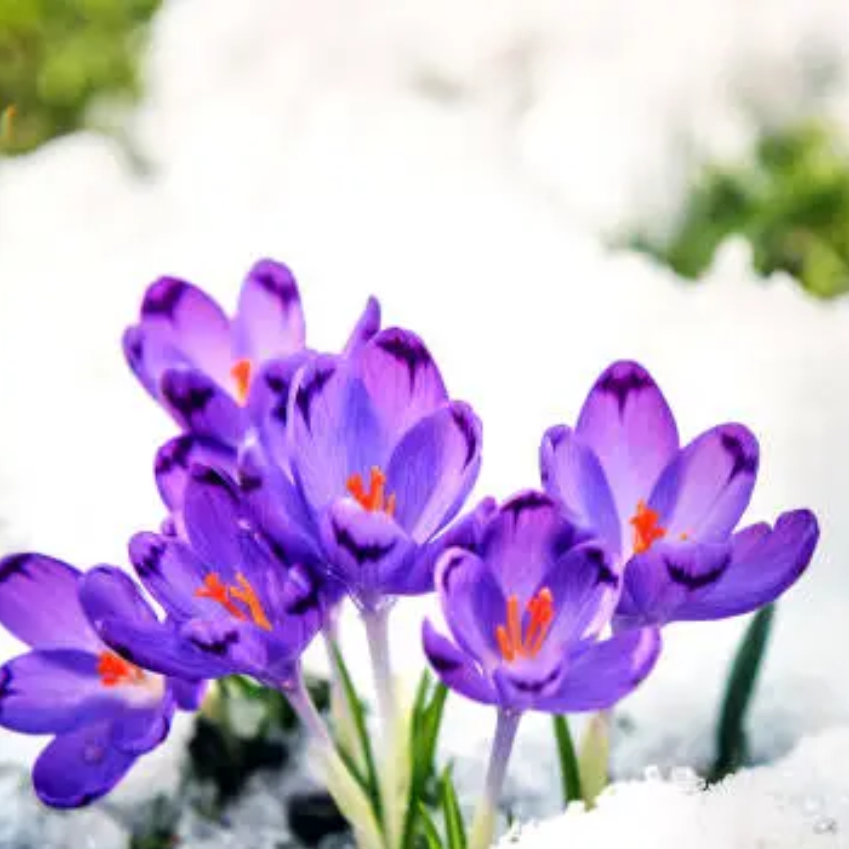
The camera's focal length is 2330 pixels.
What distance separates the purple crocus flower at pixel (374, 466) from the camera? I'd say 15.5 inches.
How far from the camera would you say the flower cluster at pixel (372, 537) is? Maybe 14.9 inches.
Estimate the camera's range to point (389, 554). About 15.1 inches.
